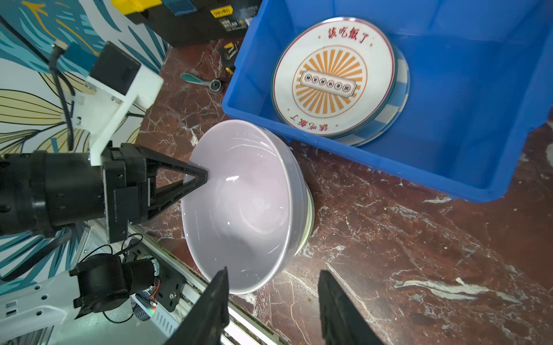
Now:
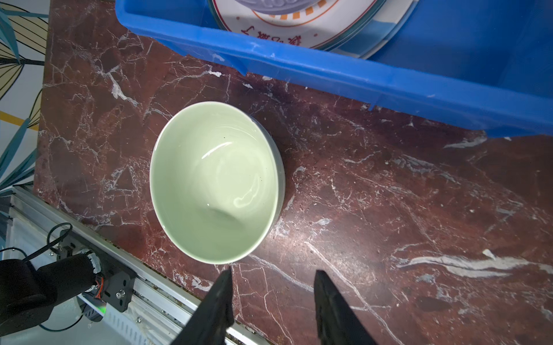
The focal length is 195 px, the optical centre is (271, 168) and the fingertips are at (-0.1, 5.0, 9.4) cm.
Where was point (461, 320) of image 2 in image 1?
[444, 334]
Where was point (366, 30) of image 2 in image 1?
[369, 125]
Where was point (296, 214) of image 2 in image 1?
[319, 240]
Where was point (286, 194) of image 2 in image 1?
[313, 225]
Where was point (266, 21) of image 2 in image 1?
[306, 113]
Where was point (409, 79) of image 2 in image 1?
[389, 163]
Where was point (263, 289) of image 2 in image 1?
[290, 299]
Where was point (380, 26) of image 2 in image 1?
[378, 124]
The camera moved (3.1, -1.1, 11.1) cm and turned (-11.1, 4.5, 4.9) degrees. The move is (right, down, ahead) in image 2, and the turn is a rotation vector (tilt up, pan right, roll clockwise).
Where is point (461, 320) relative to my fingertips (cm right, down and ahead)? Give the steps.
Same point in image 1: (444, 334)
Lens distortion: small
Without the rotation = (444, 334) rotated by (11.1, -4.5, -4.9) degrees = (410, 259)
Parallax in y = 259 − 320 = -61 px
Pixels from centre = 259 − 168 = 91 px
Depth = (focal length × move down − pixels from centre × move ahead) ÷ parallax = (195 × (-1.1) − 91 × 11.1) ÷ (-61) = (-214.5 − 1010.1) ÷ (-61) = -1224.6 ÷ (-61) = 20.1 cm
Right of the camera ≈ 19.7 cm
Down from the camera ≈ 14.8 cm
Offset = (right, down, depth) − fingertips = (19.7, 14.8, 20.1) − (-0.1, 5.0, 9.4) = (19.8, 9.8, 10.7) cm
Between the fingers? no
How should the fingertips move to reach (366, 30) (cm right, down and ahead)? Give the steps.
Same point in image 1: (369, 125)
Lens distortion: small, but non-square pixels can throw off triangulation
Estimated depth ≈ 18.5 cm
Right of the camera ≈ 9.0 cm
Down from the camera ≈ -12.3 cm
Offset = (right, down, depth) − fingertips = (9.0, -12.3, 18.5) − (-0.1, 5.0, 9.4) = (9.1, -17.3, 9.1) cm
Between the fingers? no
